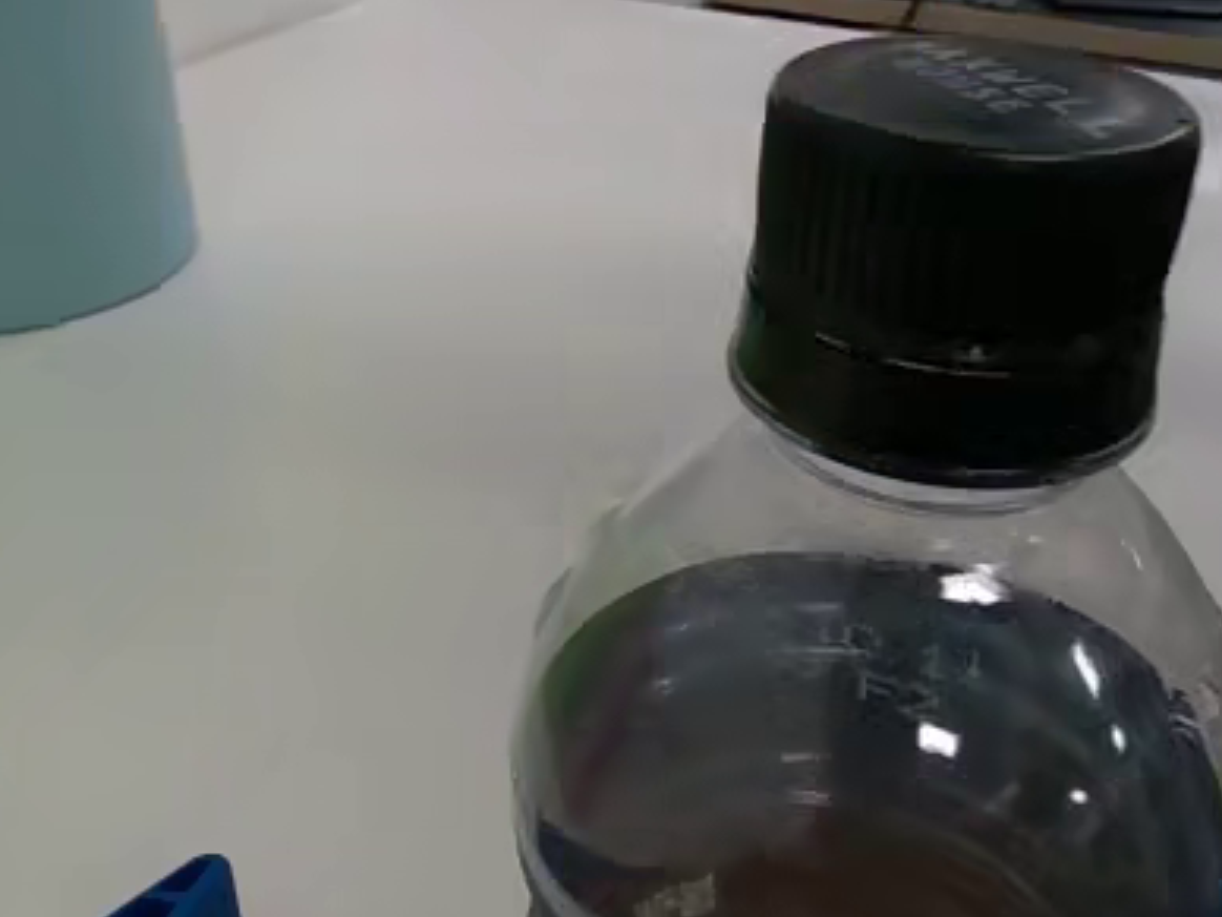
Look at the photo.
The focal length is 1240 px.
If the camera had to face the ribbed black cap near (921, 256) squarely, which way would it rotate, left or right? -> right
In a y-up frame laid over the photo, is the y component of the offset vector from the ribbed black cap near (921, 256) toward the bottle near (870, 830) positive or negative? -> negative
